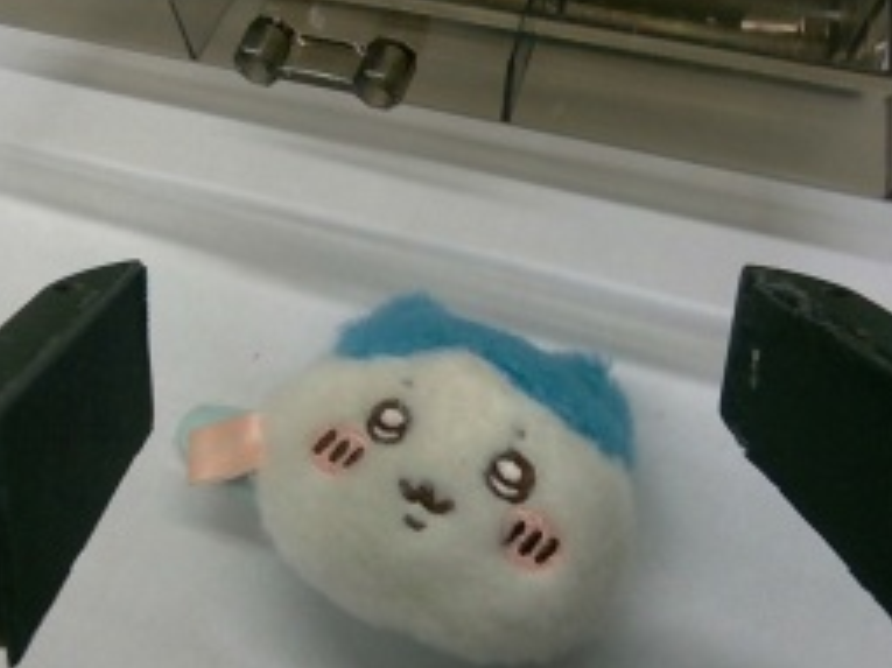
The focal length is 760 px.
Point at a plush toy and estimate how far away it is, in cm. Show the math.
Pixel: (435, 456)
Opposite edges: (260, 409), (627, 544)
Size in pixels = √((627 − 260)² + (544 − 409)²) = 391 px
Actual size ≈ 6.3 cm
Distance from the camera = focal length × actual size / size in pixels = 760 × 6.3 / 391 = 12.2 cm
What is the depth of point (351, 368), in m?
0.130
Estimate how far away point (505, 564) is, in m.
0.111
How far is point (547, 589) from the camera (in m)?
0.110
